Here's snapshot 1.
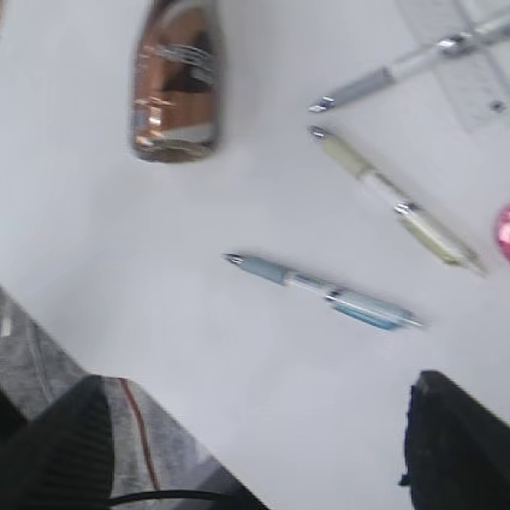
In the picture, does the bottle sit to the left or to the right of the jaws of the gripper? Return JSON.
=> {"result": "left"}
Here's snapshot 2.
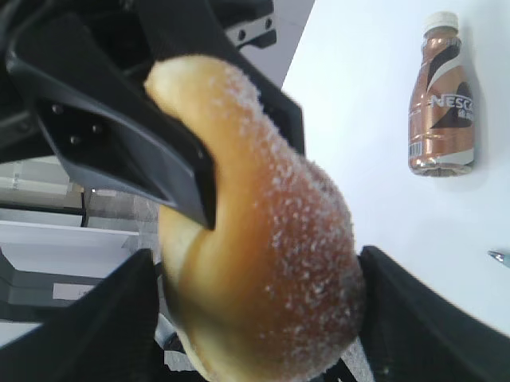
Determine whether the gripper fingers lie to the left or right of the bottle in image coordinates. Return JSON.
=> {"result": "left"}
